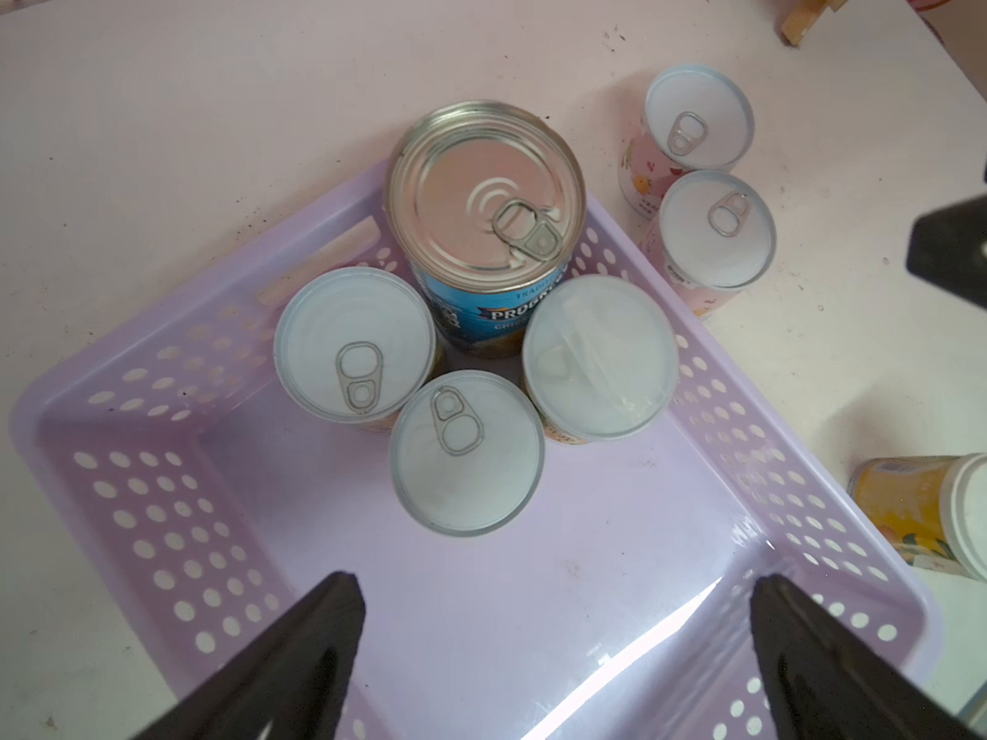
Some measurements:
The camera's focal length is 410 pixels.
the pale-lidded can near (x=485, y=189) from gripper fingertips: 15.2 centimeters
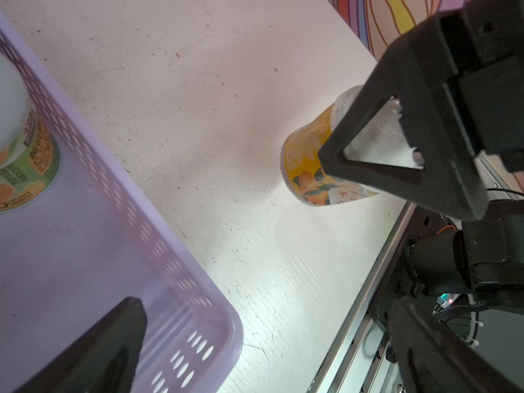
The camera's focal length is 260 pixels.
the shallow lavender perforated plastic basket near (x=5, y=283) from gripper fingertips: 19.2 centimeters
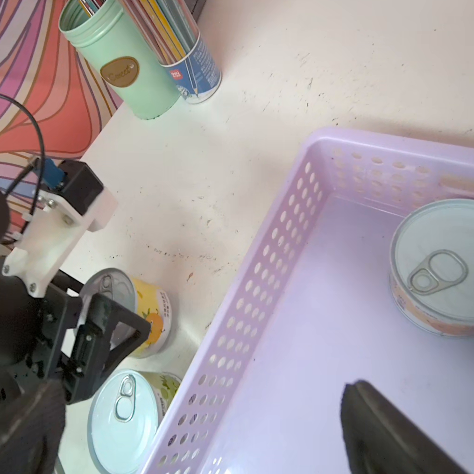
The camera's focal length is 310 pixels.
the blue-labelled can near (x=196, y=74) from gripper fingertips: 41.1 centimeters
